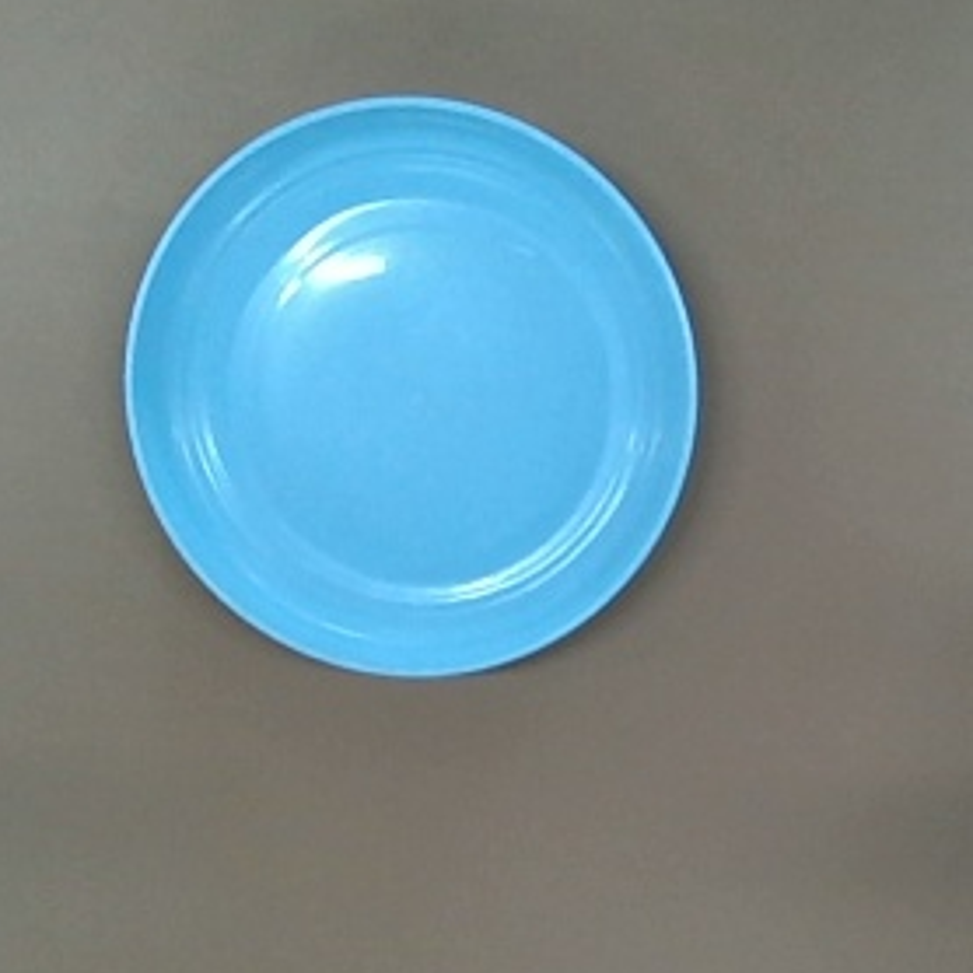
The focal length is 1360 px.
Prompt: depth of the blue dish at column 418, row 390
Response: 19.1 inches or so.

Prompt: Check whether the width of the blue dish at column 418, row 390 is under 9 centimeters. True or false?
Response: false

